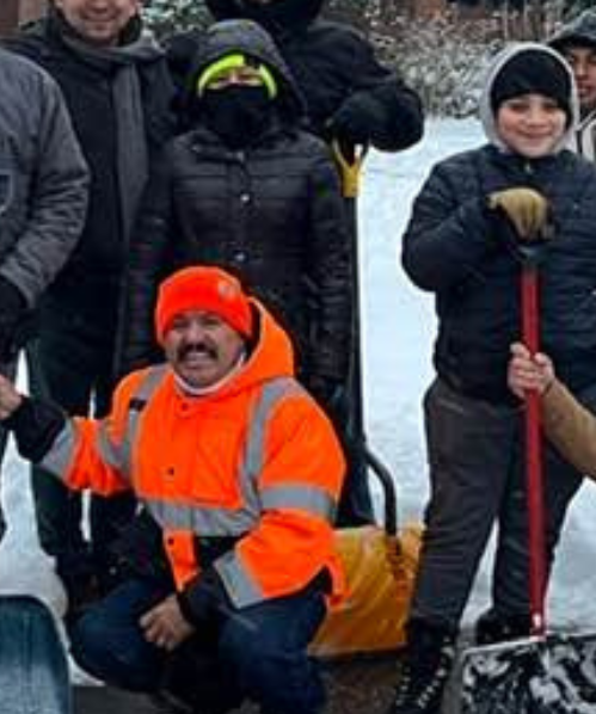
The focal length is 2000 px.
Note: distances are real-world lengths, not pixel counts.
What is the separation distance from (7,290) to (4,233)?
23 cm

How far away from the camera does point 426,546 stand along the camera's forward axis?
5.36m

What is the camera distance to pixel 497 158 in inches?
208

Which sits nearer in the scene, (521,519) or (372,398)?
(521,519)

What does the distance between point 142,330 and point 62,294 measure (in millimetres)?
623

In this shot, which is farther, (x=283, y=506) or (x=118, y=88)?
(x=118, y=88)

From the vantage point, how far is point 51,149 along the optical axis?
5.40 meters

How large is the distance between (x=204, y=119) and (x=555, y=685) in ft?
5.76

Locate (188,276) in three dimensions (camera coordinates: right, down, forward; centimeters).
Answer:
(-26, -19, 482)

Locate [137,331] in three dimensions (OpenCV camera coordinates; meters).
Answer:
(-0.43, -0.07, 5.42)

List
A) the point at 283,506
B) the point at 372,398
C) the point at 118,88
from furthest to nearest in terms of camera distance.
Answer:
1. the point at 372,398
2. the point at 118,88
3. the point at 283,506

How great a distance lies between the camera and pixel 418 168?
13.4 metres

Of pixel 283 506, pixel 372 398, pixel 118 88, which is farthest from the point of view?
pixel 372 398

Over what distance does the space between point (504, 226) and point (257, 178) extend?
2.49 ft

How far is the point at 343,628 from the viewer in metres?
5.81

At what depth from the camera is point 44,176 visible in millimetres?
5408

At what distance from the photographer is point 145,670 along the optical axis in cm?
495

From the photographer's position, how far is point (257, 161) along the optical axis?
5.37m

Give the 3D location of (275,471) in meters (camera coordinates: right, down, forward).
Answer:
(-0.05, 0.27, 4.81)

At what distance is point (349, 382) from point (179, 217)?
81 cm

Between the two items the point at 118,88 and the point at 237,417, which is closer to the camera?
the point at 237,417

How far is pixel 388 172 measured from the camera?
1331 centimetres

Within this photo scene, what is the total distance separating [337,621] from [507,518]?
2.13 feet
